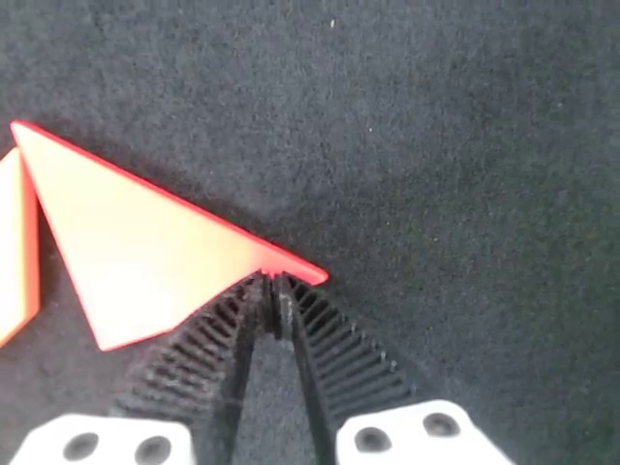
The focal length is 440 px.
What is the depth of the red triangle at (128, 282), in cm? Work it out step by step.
Physical span ≈ 4.8 cm
Opposite edges: (98, 344), (172, 195)
Span in pixels = √((172 − 98)² + (344 − 195)²) = 166 px
Depth = focal length × physical span / span in pixels = 440 × 4.8 / 166 = 12.7 cm
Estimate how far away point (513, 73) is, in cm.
12.6
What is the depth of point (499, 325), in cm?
13.6
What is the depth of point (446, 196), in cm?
13.0
